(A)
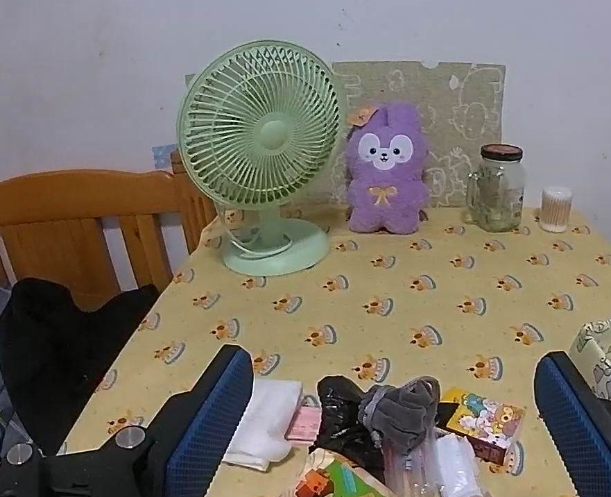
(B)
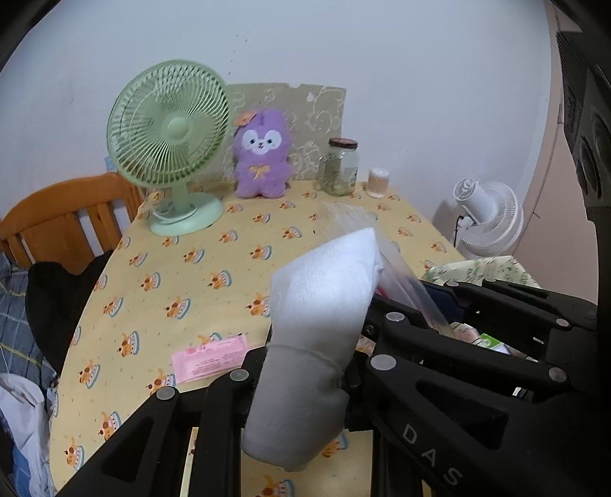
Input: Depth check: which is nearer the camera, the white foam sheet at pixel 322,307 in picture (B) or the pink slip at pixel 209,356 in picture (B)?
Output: The white foam sheet
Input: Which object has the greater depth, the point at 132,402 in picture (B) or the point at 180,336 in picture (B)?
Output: The point at 180,336 in picture (B)
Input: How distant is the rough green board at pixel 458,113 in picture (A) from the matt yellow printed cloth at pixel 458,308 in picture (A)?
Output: 39 cm
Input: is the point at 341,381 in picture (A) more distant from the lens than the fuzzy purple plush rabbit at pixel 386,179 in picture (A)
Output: No
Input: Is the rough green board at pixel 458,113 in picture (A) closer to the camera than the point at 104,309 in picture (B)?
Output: No
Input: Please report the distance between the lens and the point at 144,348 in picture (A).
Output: 48 cm
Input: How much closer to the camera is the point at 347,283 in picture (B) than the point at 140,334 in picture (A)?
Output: 44 cm
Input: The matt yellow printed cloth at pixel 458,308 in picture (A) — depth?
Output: 50 cm
